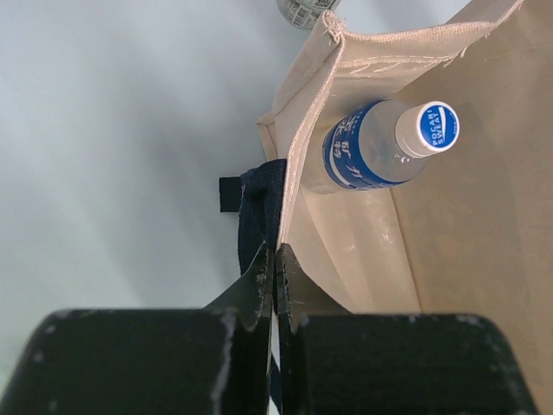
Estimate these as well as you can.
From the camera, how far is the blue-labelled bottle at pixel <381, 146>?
0.226 m.
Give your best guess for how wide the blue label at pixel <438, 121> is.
0.024 m.
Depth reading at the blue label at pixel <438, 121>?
0.202 m.
